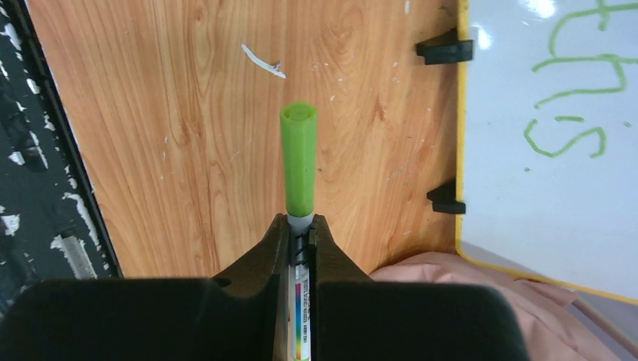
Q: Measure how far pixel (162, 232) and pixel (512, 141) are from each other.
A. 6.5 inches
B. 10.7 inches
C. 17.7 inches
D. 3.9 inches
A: B
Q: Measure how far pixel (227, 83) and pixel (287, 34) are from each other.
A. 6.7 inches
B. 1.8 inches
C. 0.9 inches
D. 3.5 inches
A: B
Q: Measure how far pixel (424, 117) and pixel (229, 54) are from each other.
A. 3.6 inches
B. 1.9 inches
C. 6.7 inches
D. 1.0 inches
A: C
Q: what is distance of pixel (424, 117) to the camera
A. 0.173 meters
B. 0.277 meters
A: B
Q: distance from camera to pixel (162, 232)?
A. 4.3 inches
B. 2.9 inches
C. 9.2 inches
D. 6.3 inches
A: C
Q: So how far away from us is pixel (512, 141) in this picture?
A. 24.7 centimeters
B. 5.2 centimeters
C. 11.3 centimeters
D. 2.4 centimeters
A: A
